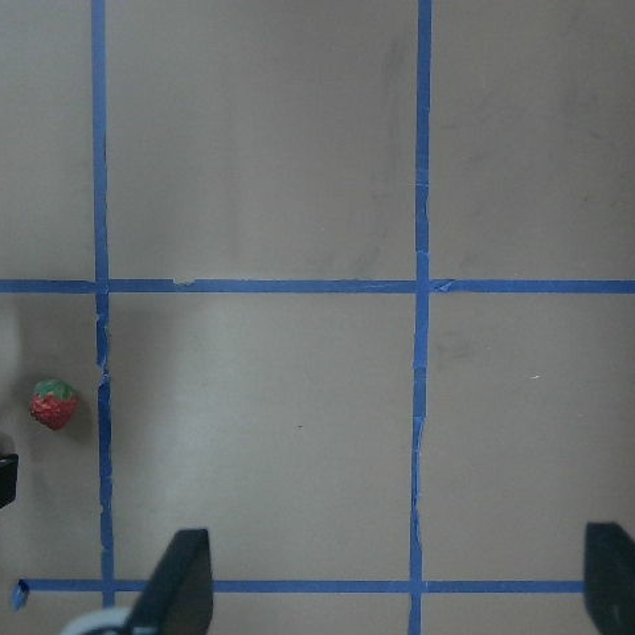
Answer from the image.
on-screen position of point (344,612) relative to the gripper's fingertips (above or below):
below
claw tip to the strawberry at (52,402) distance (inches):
14.2
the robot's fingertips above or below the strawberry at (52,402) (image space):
below
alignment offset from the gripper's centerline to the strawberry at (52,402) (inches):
left: 9.0, down: 1.2
